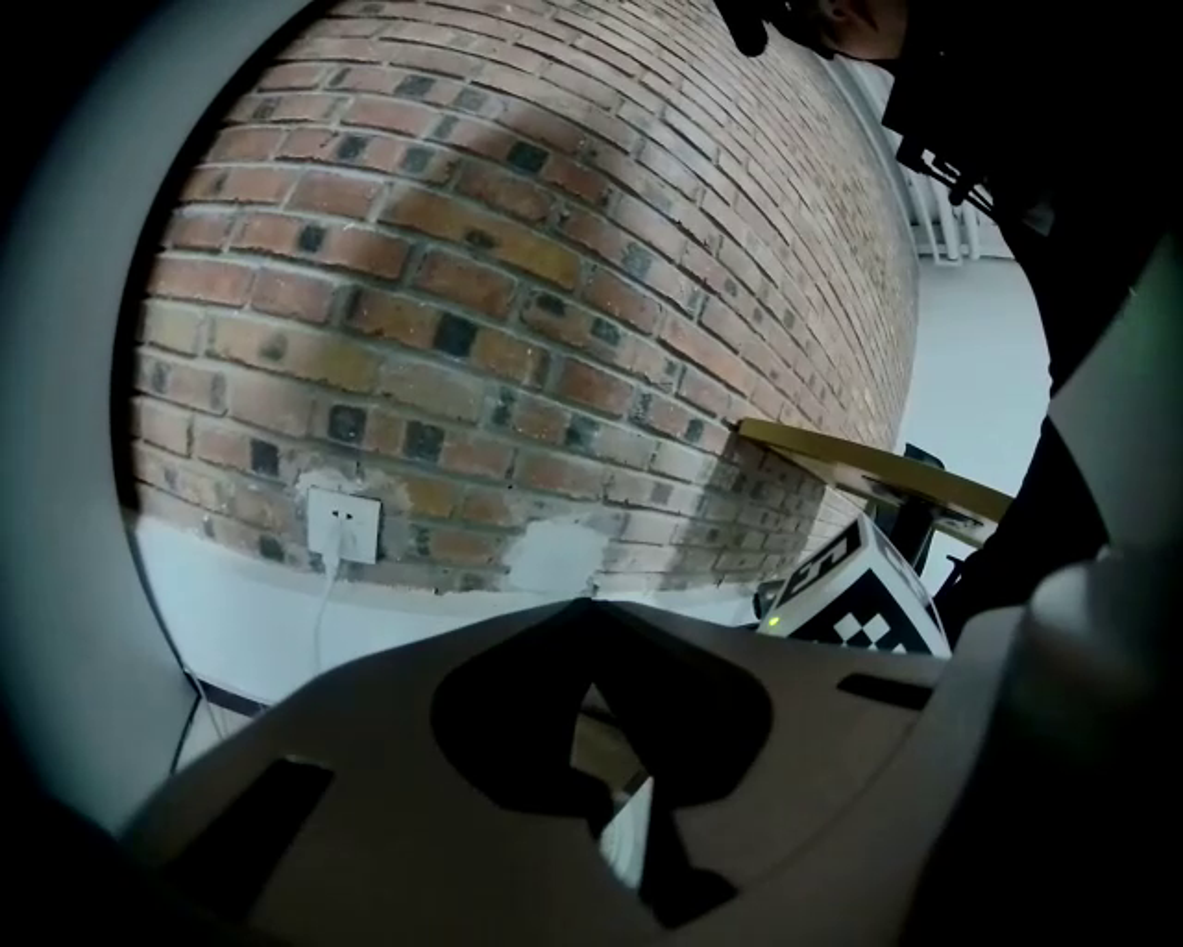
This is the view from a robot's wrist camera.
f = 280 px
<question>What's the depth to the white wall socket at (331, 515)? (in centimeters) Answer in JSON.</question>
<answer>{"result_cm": 25.2}</answer>
